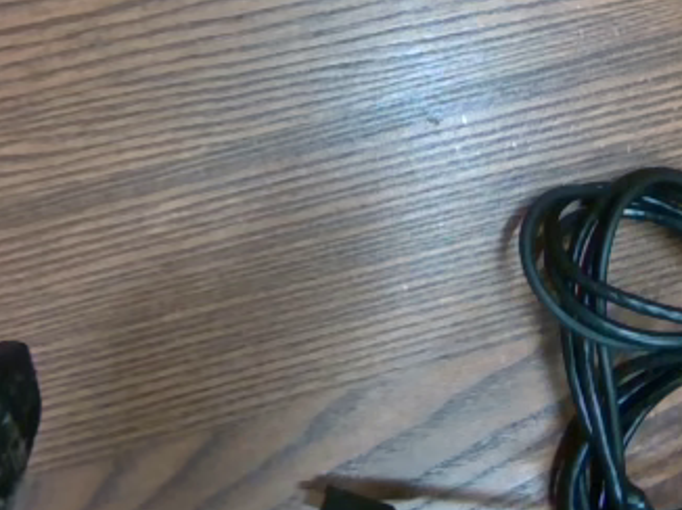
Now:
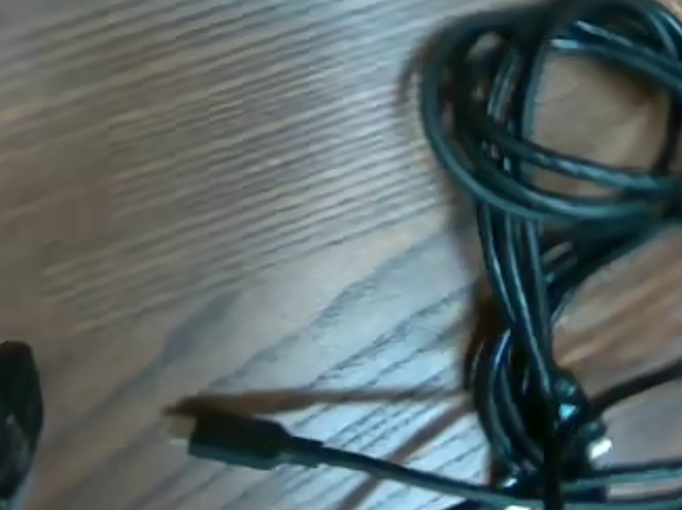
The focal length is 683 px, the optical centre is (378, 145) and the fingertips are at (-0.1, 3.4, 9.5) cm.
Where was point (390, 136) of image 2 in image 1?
[495, 275]
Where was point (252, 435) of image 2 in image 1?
out of view
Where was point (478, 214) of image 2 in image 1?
[562, 340]
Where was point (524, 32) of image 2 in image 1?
[601, 201]
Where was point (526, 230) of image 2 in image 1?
[601, 353]
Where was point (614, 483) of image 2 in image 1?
out of view
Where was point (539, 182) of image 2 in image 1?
[612, 314]
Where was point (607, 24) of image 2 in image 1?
[669, 199]
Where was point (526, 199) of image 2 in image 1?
[601, 328]
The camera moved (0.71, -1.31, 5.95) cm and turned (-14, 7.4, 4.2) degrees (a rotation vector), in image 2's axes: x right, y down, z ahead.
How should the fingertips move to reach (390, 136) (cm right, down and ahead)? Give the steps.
Same point in image 1: (495, 275)
Lens distortion: small
Without the rotation = (495, 275) rotated by (14, -7.4, -4.2) degrees = (407, 100)
Disparity in y = 100 - 136 = -36 px
Pixels from centre = 100 - 145 = -45 px
Depth = (focal length · move down - pixels from centre · move ahead) / disparity = (683 · (-1.31) - (-45) · 5.95) / (-36) = (-894.73 - (-267.75)) / (-36) = -626.98 / (-36) = 17.4 cm
Right of the camera = (x - centre x) · depth / focal length = (390 - 378) · 17.4 / 683 = 0.3 cm
Down from the camera = (y - centre y) · depth / focal length = (136 - 145) · 17.4 / 683 = -0.2 cm
From the fingertips = (right, down, depth) - fingertips = (0.3, -0.2, 17.4) - (-0.1, 3.4, 9.5) = (0.4, -3.6, 7.9) cm
Would closing now pinch that exact spot? no
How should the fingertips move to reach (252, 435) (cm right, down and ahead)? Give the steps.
Same point in image 1: out of view, so can't triangulate
Depth by eye ≈ 17.8 cm
Right of the camera = (x - centre x) · depth / focal length = (252 - 378) · 17.8 / 683 = -3.3 cm
Down from the camera = (y - centre y) · depth / focal length = (435 - 145) · 17.8 / 683 = 7.6 cm
From the fingertips = (right, down, depth) - fingertips = (-3.3, 7.6, 17.8) - (-0.1, 3.4, 9.5) = (-3.2, 4.2, 8.3) cm
Would closing now pinch that exact spot? no
